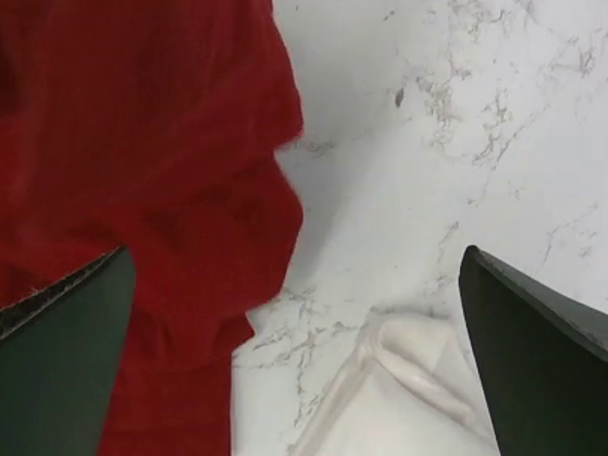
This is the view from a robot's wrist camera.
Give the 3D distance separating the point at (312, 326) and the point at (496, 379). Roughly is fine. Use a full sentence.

In the real scene, the point at (312, 326) and the point at (496, 379) are separated by 242 mm, point to point.

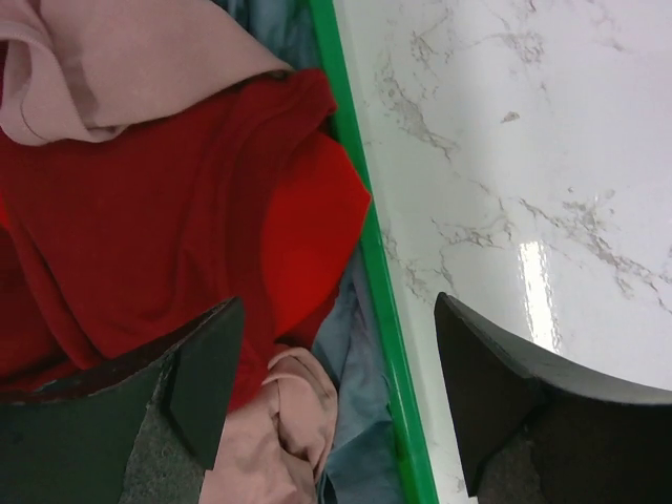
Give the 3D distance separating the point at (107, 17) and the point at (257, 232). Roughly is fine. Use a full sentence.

In the real scene, the point at (107, 17) and the point at (257, 232) are separated by 115 mm, point to point.

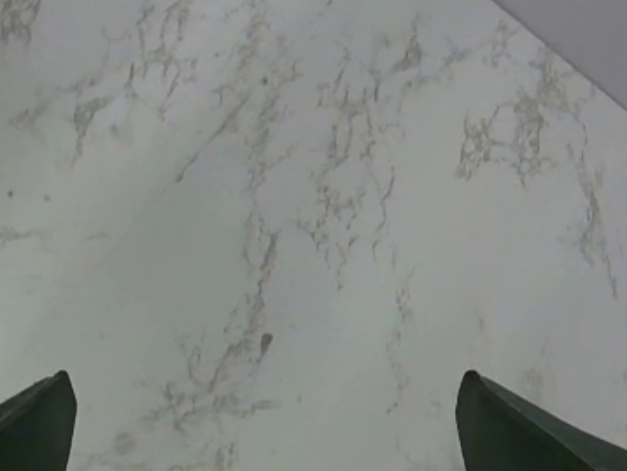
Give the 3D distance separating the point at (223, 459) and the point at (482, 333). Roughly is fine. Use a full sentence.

In the real scene, the point at (223, 459) and the point at (482, 333) are separated by 195 mm, point to point.

